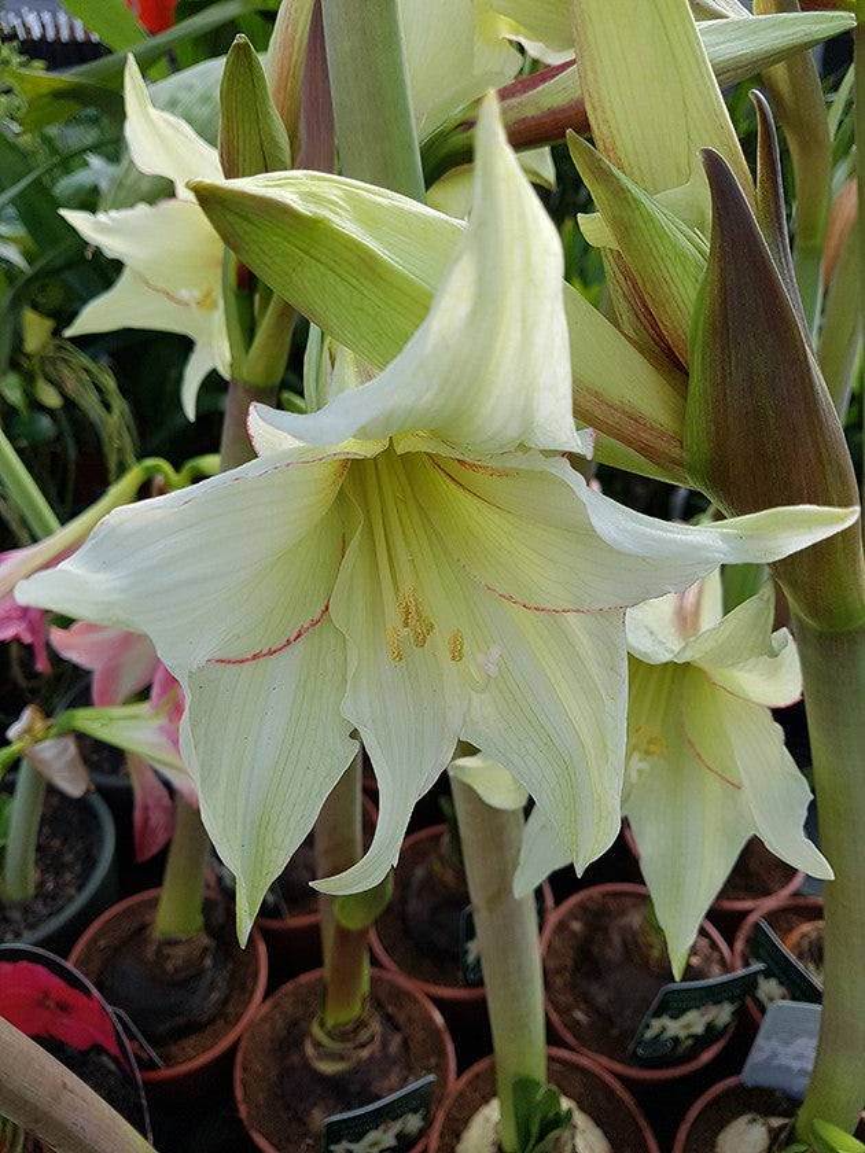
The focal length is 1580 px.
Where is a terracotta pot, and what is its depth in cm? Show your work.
Pixel: (635, 1078)
Endpoints: (569, 899), (681, 1113)
Apparent size = √((681 − 569)² + (1113 − 899)²) = 242 px
Physical size ≈ 12.2 cm
Distance from the camera = focal length × physical size / apparent size = 1580 × 12.2 / 242 = 79.7 cm
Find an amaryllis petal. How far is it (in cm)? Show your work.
Pixel: (478, 332)
Endpoints: (434, 434), (536, 198)
Apparent size = √((536 − 434)² + (434 − 198)²) = 257 px
Physical size ≈ 6.4 cm
Distance from the camera = focal length × physical size / apparent size = 1580 × 6.4 / 257 = 39.3 cm
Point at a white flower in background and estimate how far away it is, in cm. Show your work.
Pixel: (161, 246)
Endpoints: (131, 56), (191, 419)
Apparent size = √((191 − 131)² + (419 − 56)²) = 368 px
Physical size ≈ 15.1 cm
Distance from the camera = focal length × physical size / apparent size = 1580 × 15.1 / 368 = 64.8 cm
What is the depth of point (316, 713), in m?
0.479
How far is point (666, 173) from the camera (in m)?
0.462
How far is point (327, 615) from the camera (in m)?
0.486
